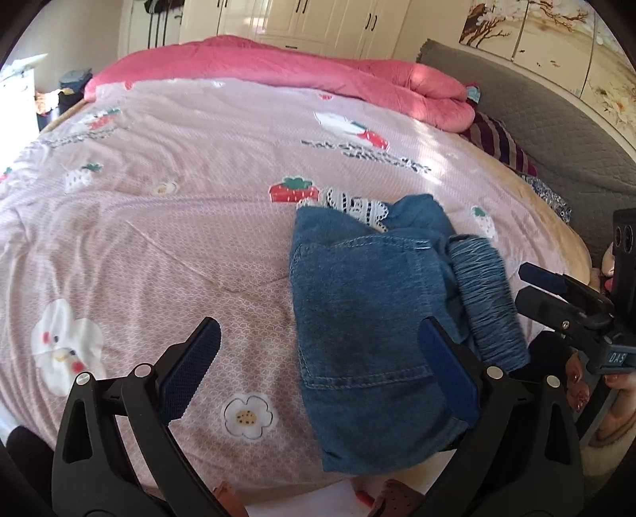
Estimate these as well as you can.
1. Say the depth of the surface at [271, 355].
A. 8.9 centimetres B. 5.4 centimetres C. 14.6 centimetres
C. 14.6 centimetres
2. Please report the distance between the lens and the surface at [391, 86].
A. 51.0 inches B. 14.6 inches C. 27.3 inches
C. 27.3 inches
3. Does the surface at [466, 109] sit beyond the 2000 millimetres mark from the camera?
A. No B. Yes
A. No
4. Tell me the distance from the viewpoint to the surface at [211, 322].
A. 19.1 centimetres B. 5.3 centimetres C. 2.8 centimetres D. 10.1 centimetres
D. 10.1 centimetres
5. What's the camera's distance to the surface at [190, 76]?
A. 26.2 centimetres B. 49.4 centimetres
B. 49.4 centimetres
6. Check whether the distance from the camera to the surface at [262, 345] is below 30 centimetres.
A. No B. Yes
B. Yes
